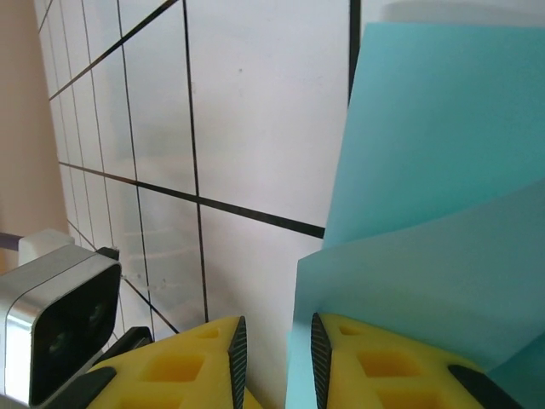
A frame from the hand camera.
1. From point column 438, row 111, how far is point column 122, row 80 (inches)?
9.4 in.
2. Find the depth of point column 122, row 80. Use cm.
24.5 cm.
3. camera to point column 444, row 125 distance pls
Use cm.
7.2 cm.
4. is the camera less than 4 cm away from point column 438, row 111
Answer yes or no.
No.
